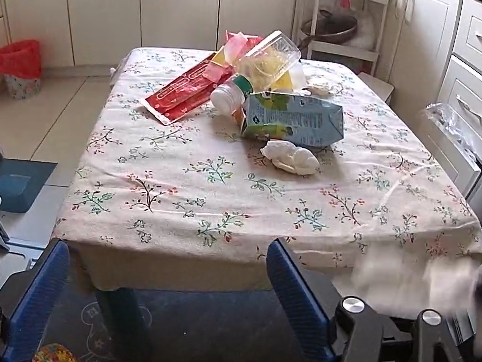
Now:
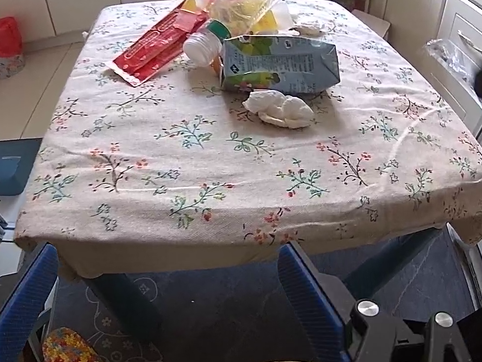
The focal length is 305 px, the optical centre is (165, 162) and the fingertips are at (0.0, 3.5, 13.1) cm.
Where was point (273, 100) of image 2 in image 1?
[286, 150]
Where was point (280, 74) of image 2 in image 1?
[293, 128]
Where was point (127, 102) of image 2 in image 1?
[159, 138]
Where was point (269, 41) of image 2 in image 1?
[287, 99]
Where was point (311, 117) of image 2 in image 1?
[316, 166]
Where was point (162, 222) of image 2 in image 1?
[190, 240]
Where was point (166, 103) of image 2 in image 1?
[193, 143]
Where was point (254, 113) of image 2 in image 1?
[269, 159]
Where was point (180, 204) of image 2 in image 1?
[206, 226]
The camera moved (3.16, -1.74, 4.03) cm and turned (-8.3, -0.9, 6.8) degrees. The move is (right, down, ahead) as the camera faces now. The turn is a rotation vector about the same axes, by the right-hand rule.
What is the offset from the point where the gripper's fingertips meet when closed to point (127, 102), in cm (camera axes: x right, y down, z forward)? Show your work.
In image 1: (159, 138)
Lens distortion: small
Corrected for the turn = (159, 138) rotated by (8.3, 0.9, -6.8) degrees = (158, 93)
Shift in x = 158 - 127 = 31 px
Pixels from centre = 158 - 165 = -7 px
Depth = (focal length * move right - pixels from centre * move ahead) / shift = (305 * 3.16 - (-7) * 4.03) / 31 = (963.8 - (-28.21)) / 31 = 992.01 / 31 = 32.0 cm
Right of the camera: about -4.1 cm
Down from the camera: about -6.4 cm
From the fingertips = (right, down, depth) - fingertips = (-4.1, -6.4, 32.0) - (0.0, 3.5, 13.1) = (-4.1, -9.9, 18.9) cm
Would the fingertips close on that exact spot? no
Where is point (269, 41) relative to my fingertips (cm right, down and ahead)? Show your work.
In image 1: (287, 99)
Lens distortion: too large to triangulate
Depth: about 28.7 cm
Right of the camera: about 10.8 cm
Down from the camera: about -12.5 cm
From the fingertips = (right, down, depth) - fingertips = (10.8, -12.5, 28.7) - (0.0, 3.5, 13.1) = (10.8, -16.0, 15.6) cm
Would the fingertips close on that exact spot? no
